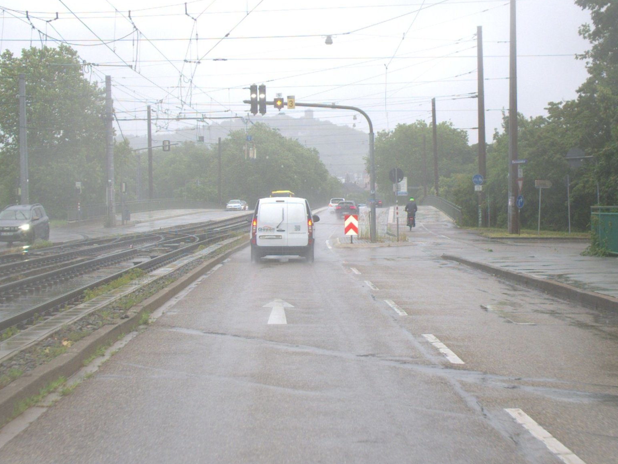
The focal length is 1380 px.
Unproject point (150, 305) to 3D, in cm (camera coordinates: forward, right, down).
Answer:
(1869, -214, 99)

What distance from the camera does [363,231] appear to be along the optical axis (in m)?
52.2

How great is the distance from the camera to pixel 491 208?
7977 cm

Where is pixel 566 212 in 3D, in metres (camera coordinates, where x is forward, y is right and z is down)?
(74.39, 13.89, -1.04)

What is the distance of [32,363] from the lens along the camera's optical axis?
12184 mm

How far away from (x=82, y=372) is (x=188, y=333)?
4.17 metres

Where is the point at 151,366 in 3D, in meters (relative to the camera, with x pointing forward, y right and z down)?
(13.00, -1.48, 1.26)

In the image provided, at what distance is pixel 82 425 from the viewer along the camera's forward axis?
9.63 m

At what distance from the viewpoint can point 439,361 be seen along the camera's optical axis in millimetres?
13675

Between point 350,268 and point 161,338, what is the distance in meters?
36.4

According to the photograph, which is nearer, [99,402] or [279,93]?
[99,402]

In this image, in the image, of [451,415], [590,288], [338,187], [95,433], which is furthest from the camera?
[338,187]

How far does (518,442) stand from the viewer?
9.07 m

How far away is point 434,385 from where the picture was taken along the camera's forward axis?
11.6 metres

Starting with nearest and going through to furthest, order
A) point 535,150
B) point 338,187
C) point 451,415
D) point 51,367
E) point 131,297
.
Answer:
1. point 451,415
2. point 51,367
3. point 131,297
4. point 338,187
5. point 535,150

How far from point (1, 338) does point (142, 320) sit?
376 centimetres

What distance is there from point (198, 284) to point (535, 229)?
4912 cm

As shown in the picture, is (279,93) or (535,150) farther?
(535,150)

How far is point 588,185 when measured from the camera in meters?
69.7

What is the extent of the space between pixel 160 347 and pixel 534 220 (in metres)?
64.5

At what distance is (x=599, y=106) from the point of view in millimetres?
73503

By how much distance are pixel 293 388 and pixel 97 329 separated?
12.7 ft

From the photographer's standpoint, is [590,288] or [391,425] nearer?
[391,425]
